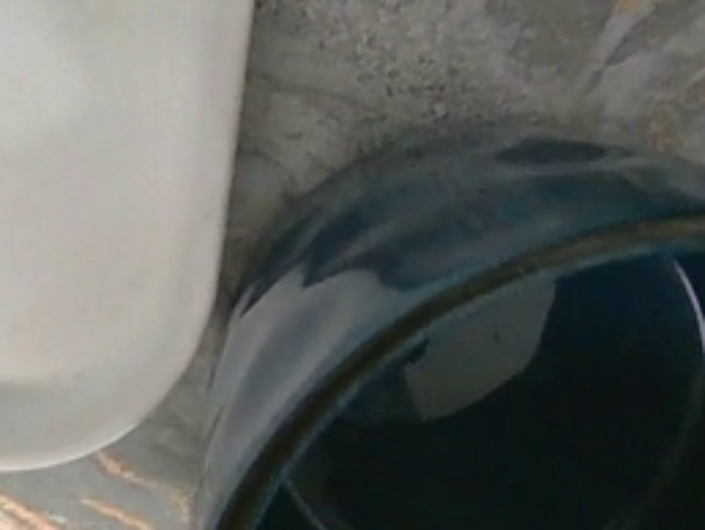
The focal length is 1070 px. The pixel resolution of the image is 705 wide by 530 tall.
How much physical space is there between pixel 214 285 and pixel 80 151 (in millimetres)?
29

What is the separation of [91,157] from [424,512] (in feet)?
0.261

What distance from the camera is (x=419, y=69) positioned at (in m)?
0.167

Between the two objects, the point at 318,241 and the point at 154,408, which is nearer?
the point at 318,241

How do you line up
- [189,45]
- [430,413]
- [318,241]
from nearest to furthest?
1. [318,241]
2. [189,45]
3. [430,413]

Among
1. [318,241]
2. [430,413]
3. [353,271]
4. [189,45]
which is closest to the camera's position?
[353,271]

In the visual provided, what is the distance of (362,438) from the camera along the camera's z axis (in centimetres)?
17.7

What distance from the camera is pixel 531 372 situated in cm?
17.8

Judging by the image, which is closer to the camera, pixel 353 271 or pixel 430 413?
pixel 353 271

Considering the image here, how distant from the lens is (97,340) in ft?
0.551

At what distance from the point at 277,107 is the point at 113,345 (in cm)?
4.6

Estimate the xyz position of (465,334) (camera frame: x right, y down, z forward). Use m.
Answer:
(0.018, 0.011, 0.177)

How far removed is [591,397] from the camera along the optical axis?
0.584 ft

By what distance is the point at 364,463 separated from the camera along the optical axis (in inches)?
6.97

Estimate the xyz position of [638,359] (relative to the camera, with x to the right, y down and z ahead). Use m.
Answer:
(0.044, 0.015, 0.176)

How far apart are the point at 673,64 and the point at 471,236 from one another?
0.086 m

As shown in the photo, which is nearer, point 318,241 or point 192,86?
point 318,241

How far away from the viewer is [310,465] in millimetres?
175

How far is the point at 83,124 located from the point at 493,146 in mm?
60

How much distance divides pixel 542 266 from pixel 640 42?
93mm

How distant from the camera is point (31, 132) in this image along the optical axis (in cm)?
15.9

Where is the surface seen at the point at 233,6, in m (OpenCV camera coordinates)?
(-0.017, -0.036, 0.152)

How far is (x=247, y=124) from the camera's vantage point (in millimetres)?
166
